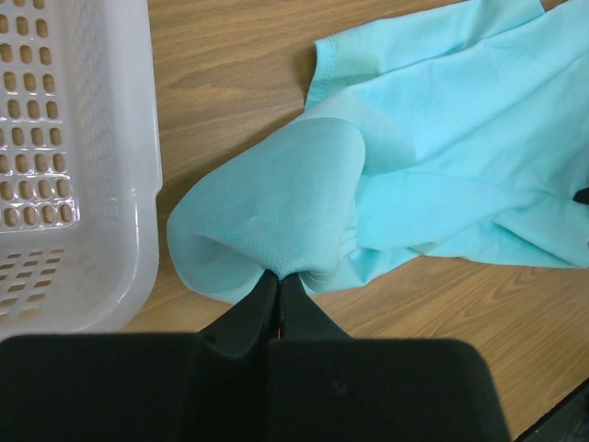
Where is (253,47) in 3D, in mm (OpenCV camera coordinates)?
(-32, -133, 268)

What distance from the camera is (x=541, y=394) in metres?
0.440

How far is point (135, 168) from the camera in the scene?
0.483ft

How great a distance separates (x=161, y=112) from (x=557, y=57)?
1.245ft

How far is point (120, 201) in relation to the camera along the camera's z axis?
0.496 ft

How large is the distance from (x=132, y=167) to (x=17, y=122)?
12.5cm

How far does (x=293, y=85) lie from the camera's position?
282mm

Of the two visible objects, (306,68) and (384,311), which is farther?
(384,311)

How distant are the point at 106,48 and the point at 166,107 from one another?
106mm

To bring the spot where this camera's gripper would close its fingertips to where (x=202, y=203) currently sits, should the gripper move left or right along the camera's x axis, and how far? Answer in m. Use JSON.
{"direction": "left", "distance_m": 0.044}

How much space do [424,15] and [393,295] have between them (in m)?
0.248

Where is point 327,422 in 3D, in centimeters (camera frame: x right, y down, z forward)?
(0.2, 1.6, 2.9)

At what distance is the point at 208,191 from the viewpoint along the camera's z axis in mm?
196

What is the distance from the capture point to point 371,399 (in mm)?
30

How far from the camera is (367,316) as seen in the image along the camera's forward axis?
32.7cm

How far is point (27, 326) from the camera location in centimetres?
14.1

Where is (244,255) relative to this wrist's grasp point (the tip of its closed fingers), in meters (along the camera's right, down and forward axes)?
(-0.016, -0.006, 0.003)

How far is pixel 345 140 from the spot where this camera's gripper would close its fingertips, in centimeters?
8.7

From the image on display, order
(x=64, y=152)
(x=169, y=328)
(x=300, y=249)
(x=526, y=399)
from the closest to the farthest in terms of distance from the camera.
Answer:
(x=300, y=249) → (x=64, y=152) → (x=169, y=328) → (x=526, y=399)

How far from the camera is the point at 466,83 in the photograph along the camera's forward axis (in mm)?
311

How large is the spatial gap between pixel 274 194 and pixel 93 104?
10.6 cm

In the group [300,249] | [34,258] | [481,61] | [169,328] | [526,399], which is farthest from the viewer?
[526,399]

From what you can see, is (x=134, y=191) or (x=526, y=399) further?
(x=526, y=399)

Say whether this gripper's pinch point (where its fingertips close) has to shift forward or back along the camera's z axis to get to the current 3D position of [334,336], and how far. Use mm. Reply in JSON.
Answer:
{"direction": "back", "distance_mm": 71}

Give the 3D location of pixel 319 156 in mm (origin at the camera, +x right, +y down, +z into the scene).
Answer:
(12, -36, 185)

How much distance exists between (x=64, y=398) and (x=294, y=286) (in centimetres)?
8.6

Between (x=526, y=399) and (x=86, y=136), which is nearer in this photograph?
(x=86, y=136)
